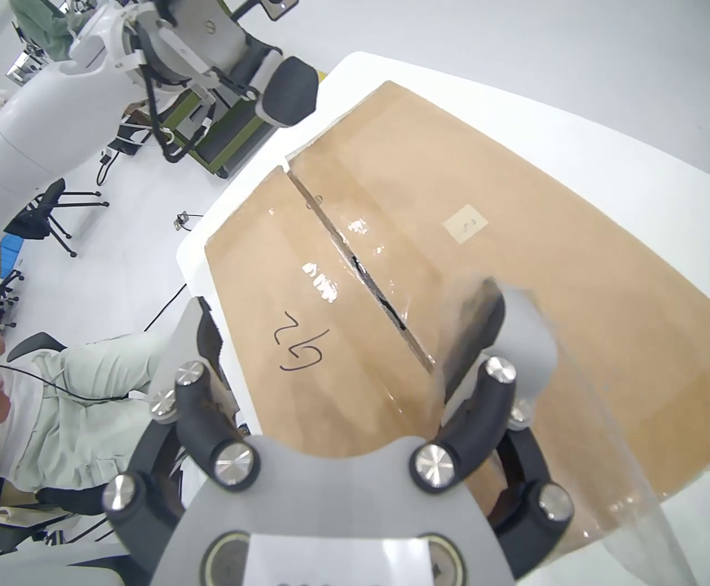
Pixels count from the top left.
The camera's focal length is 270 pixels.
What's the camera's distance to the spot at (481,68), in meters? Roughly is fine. 1.2
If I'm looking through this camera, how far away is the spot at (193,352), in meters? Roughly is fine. 0.1
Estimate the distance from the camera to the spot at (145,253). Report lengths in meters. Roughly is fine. 1.8
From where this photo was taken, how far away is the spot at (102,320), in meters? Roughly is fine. 1.8
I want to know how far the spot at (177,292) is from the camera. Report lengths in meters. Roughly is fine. 1.5
